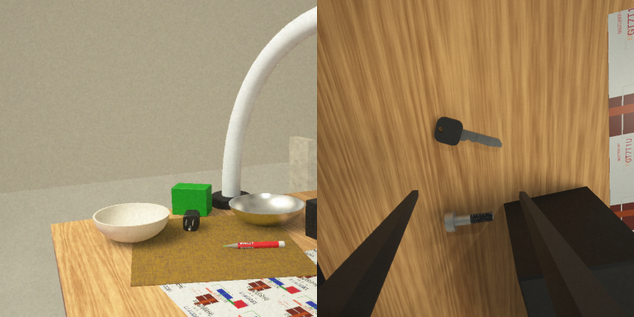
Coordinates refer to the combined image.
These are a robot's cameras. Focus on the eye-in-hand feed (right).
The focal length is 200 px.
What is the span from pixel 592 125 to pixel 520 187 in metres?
0.066

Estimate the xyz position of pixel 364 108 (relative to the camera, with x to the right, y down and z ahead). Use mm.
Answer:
(-78, -36, 136)

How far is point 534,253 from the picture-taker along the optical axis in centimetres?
11.0

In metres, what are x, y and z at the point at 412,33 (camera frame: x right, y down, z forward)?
(-0.039, -0.078, 0.118)

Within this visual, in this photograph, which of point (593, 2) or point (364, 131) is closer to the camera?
point (593, 2)

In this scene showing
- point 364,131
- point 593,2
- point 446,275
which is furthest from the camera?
point 446,275

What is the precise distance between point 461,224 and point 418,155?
2.44 inches

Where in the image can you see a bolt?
(465, 219)

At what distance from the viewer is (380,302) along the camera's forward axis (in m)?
0.208

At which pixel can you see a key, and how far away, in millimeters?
[459,134], 138 millimeters

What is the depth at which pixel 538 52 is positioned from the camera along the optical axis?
121 millimetres

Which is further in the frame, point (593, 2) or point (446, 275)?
point (446, 275)

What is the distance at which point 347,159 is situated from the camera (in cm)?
15.0

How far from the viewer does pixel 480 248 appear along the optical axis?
17.8 centimetres

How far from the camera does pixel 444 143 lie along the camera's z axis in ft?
0.461

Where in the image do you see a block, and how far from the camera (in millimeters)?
(594,246), 104 millimeters

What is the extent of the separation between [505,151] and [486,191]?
0.118 ft

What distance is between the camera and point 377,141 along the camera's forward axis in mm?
144

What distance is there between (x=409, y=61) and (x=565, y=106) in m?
0.107

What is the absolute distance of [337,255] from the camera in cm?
18.6
